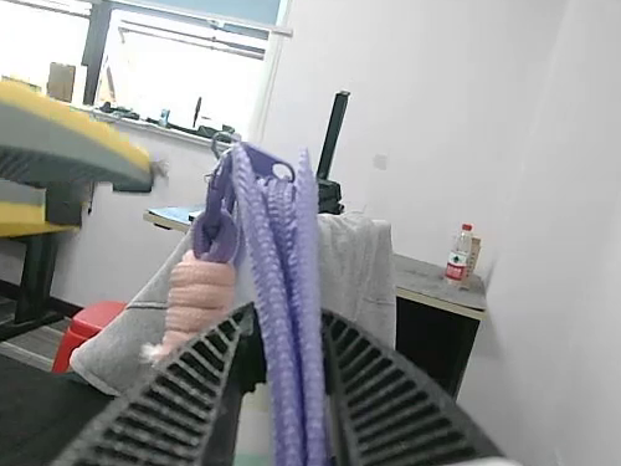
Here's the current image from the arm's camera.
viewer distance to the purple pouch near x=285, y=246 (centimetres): 13
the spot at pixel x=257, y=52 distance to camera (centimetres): 220
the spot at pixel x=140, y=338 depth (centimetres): 63
